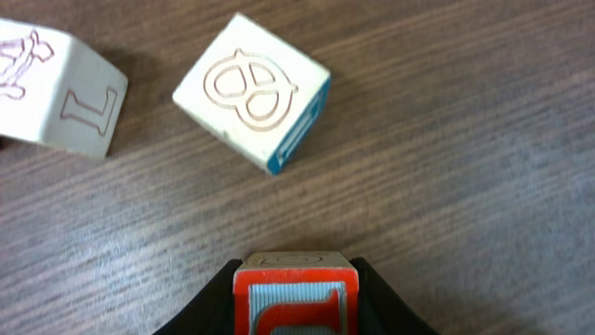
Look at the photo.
The spot at column 73, row 24 lies at roughly 11.1 cm from the camera.
Looking through the camera, the spot at column 15, row 223 is about 10.1 cm away.
The vector from the spot at column 504, row 270 to the spot at column 131, row 224 has a length of 12.6 cm.
Relative to the camera, the spot at column 131, row 224 sits at a depth of 10.1 cm.
Taking depth into account, the spot at column 73, row 24 and the spot at column 405, row 212 are 13.8 cm apart.
In this image, the depth of the spot at column 504, row 270 is roughly 10.0 cm.
The spot at column 23, row 273 has a depth from the camera of 9.9 cm.
